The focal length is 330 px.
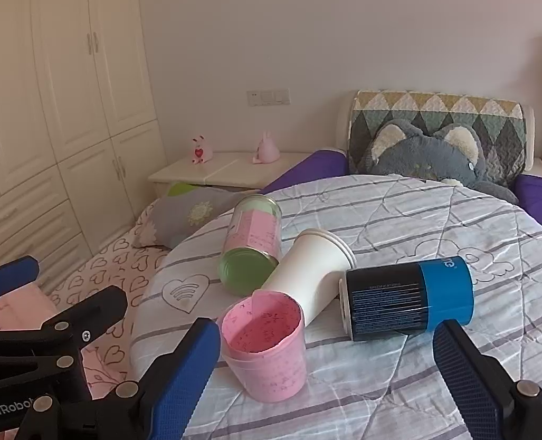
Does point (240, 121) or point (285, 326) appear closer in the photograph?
point (285, 326)

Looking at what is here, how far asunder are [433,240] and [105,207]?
1977mm

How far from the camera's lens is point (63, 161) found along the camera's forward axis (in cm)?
159.9

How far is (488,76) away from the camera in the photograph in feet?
3.12

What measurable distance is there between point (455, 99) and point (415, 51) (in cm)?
26.3

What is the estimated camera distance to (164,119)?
6.798 feet

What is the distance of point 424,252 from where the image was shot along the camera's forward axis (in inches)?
14.23

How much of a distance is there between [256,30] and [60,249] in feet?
5.29

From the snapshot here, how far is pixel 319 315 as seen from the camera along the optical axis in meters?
0.31

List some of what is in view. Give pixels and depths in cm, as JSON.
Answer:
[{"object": "black-and-blue can", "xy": [410, 294], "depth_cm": 23.7}, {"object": "pink cup", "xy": [268, 352], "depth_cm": 20.1}, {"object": "round table", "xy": [384, 431], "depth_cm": 18.4}, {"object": "white cup", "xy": [307, 278], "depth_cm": 28.4}, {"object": "pink-and-green can", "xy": [252, 241], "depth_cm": 33.4}]

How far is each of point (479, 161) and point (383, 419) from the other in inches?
38.14

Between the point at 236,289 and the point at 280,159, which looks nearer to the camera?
the point at 236,289

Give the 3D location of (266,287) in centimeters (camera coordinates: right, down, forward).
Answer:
(-0.5, 6.0, 28.5)

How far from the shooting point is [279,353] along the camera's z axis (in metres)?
0.20

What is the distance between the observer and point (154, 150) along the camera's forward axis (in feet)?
7.02

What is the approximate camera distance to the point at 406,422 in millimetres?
185

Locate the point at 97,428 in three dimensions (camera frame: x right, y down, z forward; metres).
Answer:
(-0.045, 0.048, 0.059)

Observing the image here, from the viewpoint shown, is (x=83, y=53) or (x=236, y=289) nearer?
(x=236, y=289)
